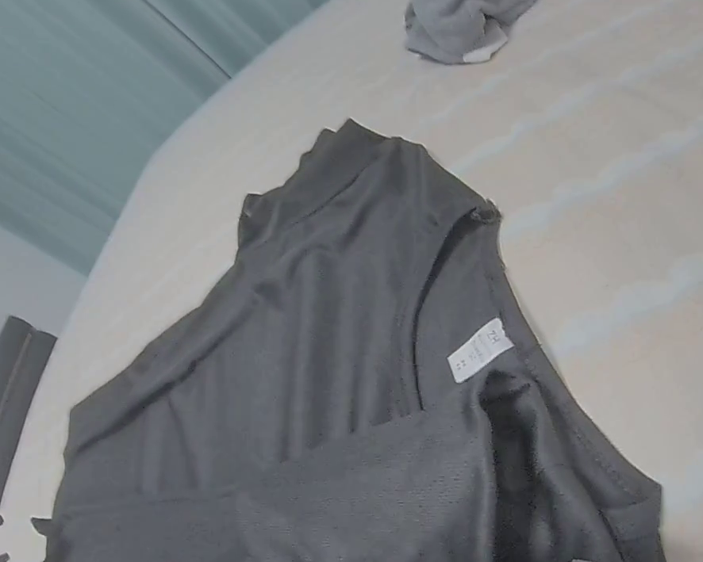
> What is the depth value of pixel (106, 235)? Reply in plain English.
The picture puts pixel (106, 235) at a depth of 216.8 cm.
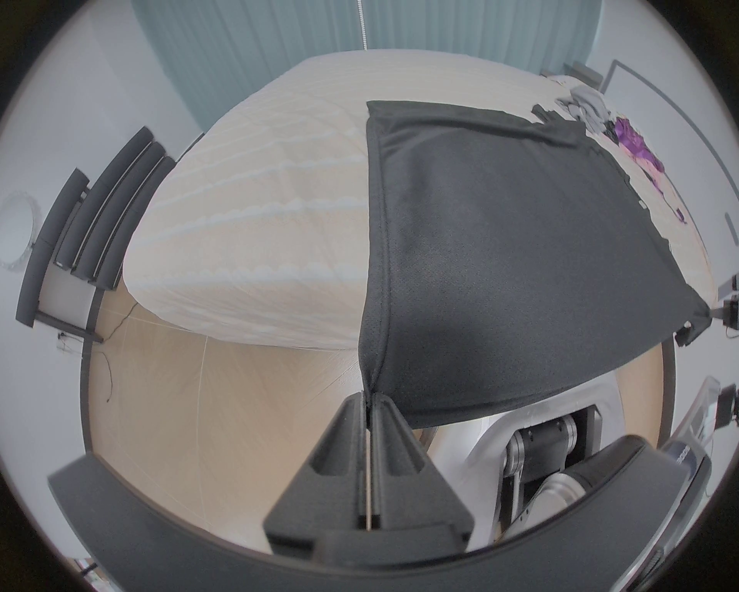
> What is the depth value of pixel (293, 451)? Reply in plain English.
The picture puts pixel (293, 451) at a depth of 47.2 cm.
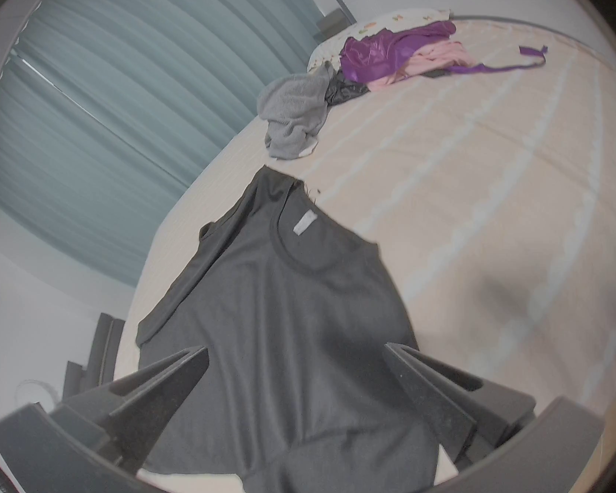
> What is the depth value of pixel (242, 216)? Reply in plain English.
The picture puts pixel (242, 216) at a depth of 31.5 cm.
